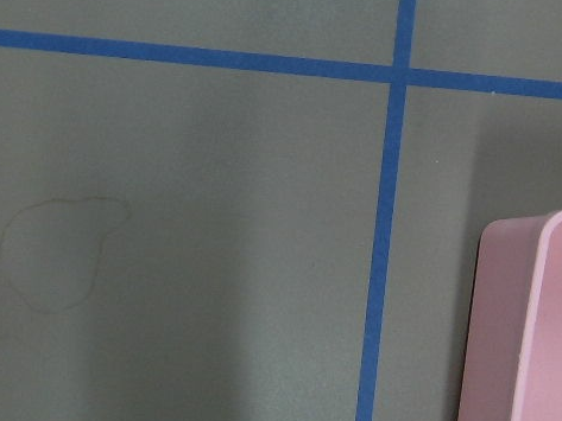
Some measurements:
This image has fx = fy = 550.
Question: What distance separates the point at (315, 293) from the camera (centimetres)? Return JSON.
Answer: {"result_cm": 33.3}

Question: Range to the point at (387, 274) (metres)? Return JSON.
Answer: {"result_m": 0.331}

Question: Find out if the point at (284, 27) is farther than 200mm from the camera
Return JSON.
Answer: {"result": true}

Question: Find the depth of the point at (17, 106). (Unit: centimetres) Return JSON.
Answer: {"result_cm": 33.7}

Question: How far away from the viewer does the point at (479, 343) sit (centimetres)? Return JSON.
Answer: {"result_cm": 30.0}

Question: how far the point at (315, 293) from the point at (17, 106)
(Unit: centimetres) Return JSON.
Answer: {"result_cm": 21.3}

